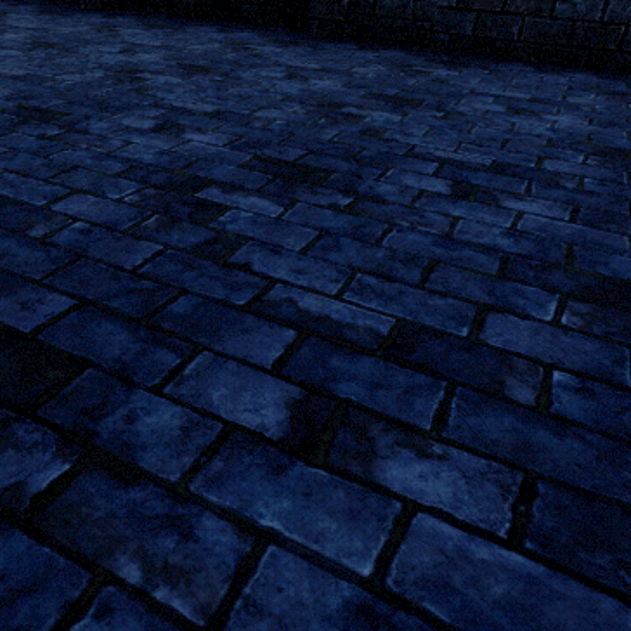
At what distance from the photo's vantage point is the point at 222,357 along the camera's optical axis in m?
1.30

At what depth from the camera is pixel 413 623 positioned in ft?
2.78

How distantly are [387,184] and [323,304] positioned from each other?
97 centimetres

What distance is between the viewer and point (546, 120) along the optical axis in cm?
335

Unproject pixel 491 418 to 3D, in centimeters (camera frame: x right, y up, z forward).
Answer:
(37, -22, 123)

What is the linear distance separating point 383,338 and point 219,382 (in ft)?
1.46

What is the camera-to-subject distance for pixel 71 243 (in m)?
1.69

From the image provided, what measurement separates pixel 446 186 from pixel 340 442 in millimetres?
1538

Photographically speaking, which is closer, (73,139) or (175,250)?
(175,250)

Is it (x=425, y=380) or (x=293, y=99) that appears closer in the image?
(x=425, y=380)

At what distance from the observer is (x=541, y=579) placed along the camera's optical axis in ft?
3.07

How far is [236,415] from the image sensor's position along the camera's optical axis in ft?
3.78

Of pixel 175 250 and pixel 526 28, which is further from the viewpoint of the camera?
pixel 526 28

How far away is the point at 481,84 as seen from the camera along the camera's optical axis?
408 centimetres

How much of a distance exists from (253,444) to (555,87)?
13.1ft

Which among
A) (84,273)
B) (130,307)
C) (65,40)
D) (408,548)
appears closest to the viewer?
(408,548)

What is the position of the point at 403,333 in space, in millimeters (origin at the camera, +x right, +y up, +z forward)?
(217, -47, 1458)

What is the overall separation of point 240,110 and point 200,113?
0.24 metres

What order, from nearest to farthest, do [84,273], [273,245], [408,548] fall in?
[408,548] < [84,273] < [273,245]

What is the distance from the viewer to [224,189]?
84.3 inches

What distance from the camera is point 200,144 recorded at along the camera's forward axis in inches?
101

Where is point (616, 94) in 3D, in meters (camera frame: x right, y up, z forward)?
(2.04, 1.52, 4.05)

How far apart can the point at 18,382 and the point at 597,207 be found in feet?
7.05
